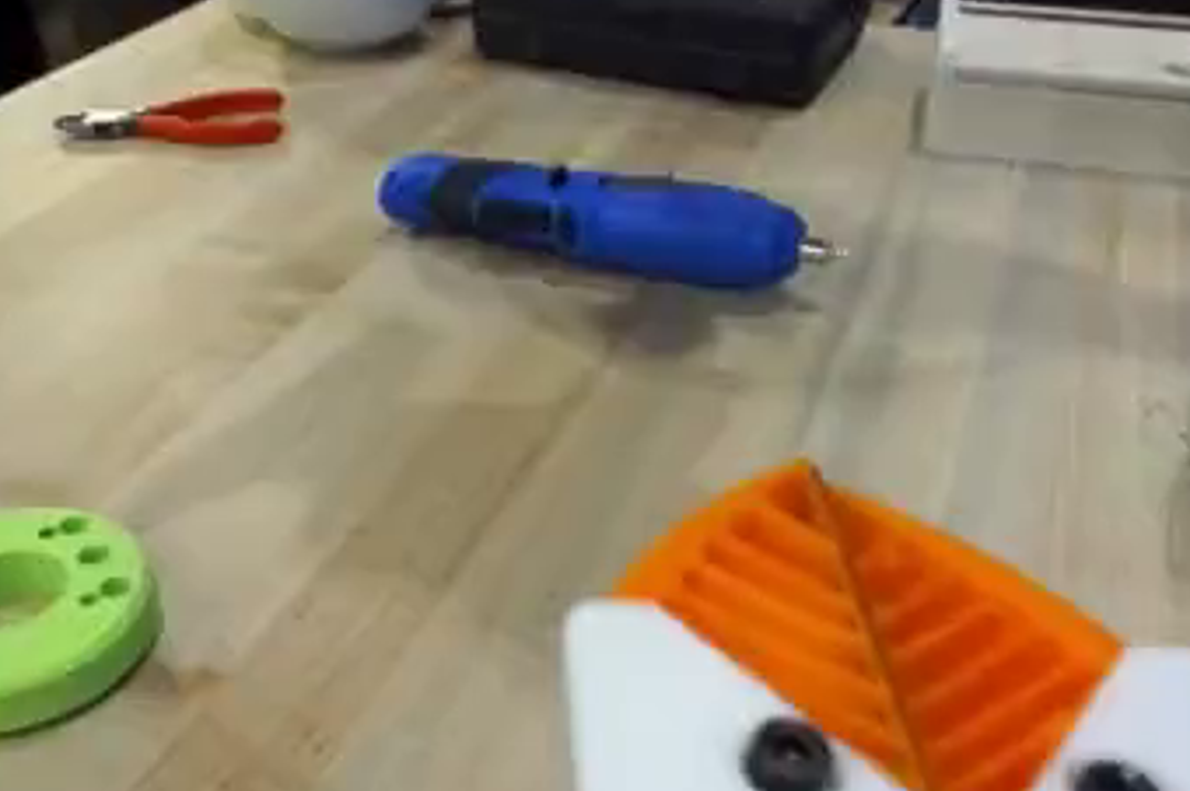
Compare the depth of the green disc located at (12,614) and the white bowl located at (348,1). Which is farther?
The white bowl is the more distant one.
